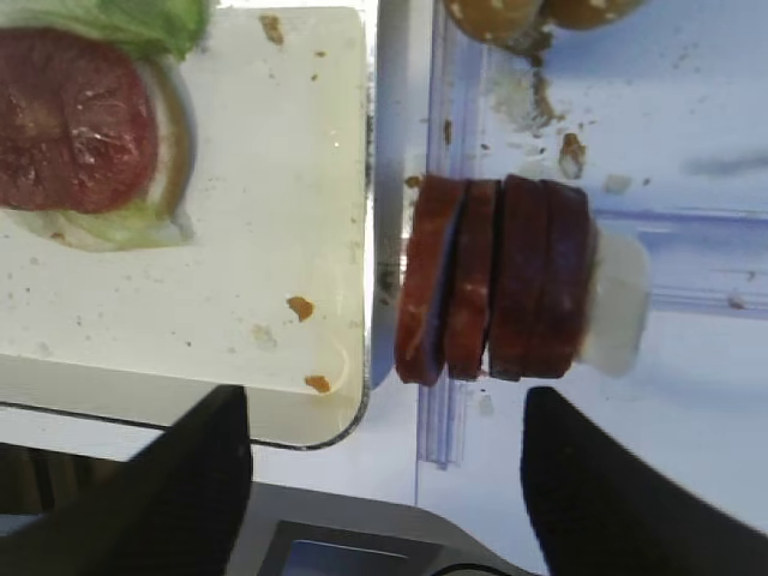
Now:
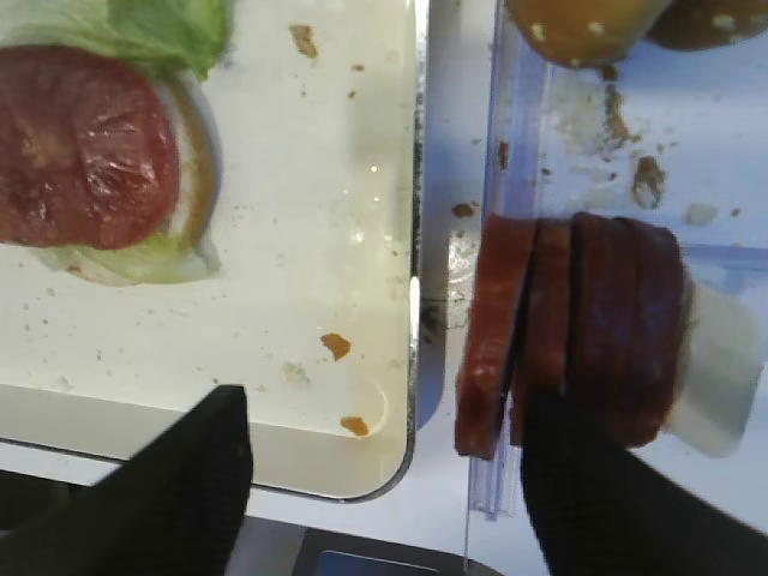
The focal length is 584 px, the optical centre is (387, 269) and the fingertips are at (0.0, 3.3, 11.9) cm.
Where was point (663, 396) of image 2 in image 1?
[573, 326]
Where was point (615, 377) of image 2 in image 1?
[530, 308]
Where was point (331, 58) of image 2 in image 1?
[296, 45]
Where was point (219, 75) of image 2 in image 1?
[195, 58]
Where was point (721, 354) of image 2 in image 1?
[617, 285]
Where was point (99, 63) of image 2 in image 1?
[87, 44]
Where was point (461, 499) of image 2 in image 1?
[410, 450]
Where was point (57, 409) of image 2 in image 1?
[37, 375]
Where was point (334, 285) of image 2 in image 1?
[298, 251]
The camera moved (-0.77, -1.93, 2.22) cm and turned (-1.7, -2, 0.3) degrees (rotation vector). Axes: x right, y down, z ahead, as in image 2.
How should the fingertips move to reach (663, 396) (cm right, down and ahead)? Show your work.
Same point in image 1: (573, 326)
Lens distortion: small
Corrected for the turn = (573, 326) rotated by (1.7, 2, -0.3) degrees = (595, 308)
Parallax in y = 308 - 396 = -88 px
Pixels from centre = 308 - 269 = 39 px
Depth = (focal length * move down - pixels from centre * move ahead) / parallax = (584 * (-1.93) - 39 * 2.22) / (-88) = (-1127.12 - 86.58) / (-88) = -1213.7 / (-88) = 13.8 cm
Right of the camera = (x - centre x) * depth / focal length = (663 - 387) * 13.8 / 584 = 6.5 cm
Down from the camera = (y - centre y) * depth / focal length = (396 - 269) * 13.8 / 584 = 3.0 cm
From the fingertips = (right, down, depth) - fingertips = (6.5, 3.0, 13.8) - (0.0, 3.3, 11.9) = (6.5, -0.3, 1.9) cm
Is that point where the fingertips would close? no
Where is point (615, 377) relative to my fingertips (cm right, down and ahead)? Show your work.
Same point in image 1: (530, 308)
Lens distortion: small
Corrected for the turn = (530, 308) rotated by (1.7, 2, -0.3) degrees = (552, 290)
Parallax in y = 290 - 377 = -87 px
Pixels from centre = 290 - 269 = 21 px
Depth = (focal length * move down - pixels from centre * move ahead) / parallax = (584 * (-1.93) - 21 * 2.22) / (-87) = (-1127.12 - 46.62) / (-87) = -1173.74 / (-87) = 13.5 cm
Right of the camera = (x - centre x) * depth / focal length = (615 - 387) * 13.5 / 584 = 5.3 cm
Down from the camera = (y - centre y) * depth / focal length = (377 - 269) * 13.5 / 584 = 2.5 cm
From the fingertips = (right, down, depth) - fingertips = (5.3, 2.5, 13.5) - (0.0, 3.3, 11.9) = (5.3, -0.8, 1.6) cm
Is that point where the fingertips would close? no
